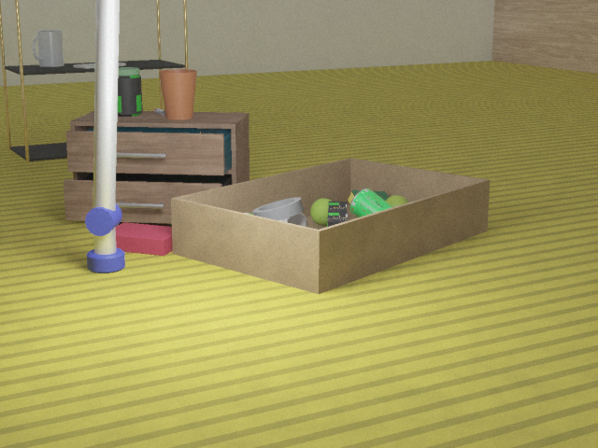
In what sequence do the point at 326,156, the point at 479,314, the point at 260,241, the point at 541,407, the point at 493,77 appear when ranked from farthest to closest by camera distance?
the point at 493,77 > the point at 326,156 > the point at 260,241 > the point at 479,314 > the point at 541,407

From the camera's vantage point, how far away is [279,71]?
18.895 ft

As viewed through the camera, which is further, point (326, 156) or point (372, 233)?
point (326, 156)

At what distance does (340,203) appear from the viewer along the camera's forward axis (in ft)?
6.786

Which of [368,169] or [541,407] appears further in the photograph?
[368,169]

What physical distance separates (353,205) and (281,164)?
0.881 m

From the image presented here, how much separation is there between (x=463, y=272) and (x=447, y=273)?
0.035 m

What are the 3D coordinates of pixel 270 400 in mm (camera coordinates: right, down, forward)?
(-39, 245, 1341)

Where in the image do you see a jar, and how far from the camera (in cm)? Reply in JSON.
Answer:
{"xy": [129, 91], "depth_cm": 237.6}

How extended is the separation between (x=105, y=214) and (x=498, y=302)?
29.99 inches

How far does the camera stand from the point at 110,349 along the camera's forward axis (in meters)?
1.523

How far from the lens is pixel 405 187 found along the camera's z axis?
234.0 cm

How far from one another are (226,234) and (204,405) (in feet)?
2.077

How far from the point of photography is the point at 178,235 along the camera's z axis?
2.014 meters

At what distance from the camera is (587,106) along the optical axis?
4273mm

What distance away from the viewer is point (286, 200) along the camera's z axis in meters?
2.016

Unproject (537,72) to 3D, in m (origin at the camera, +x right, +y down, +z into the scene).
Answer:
(1.412, -0.898, 5.743)

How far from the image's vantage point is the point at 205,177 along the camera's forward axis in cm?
240.5
